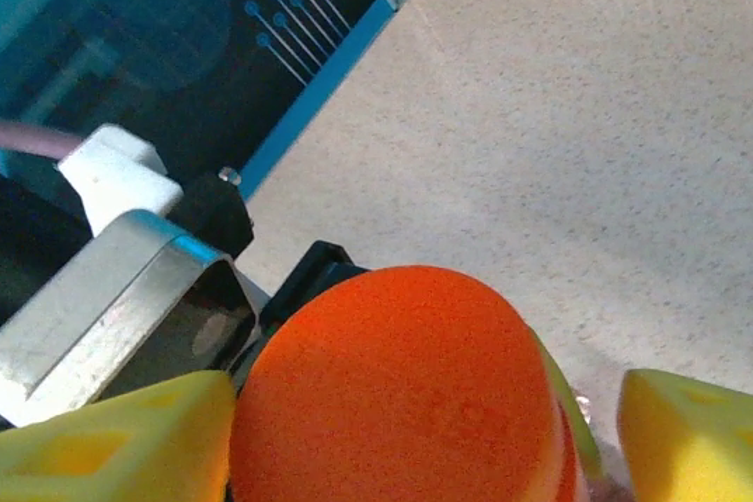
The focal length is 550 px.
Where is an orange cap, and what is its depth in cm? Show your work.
Position in the image: (398, 405)
Edges: (240, 396), (553, 396)
Size in pixels = 553 − 240 = 313 px
Real size ≈ 4.6 cm
Distance from the camera = focal length × real size ÷ size in pixels = 550 × 4.6 ÷ 313 = 8.1 cm
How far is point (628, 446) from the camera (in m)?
0.091
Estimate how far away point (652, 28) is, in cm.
53.6
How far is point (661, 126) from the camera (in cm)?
47.5
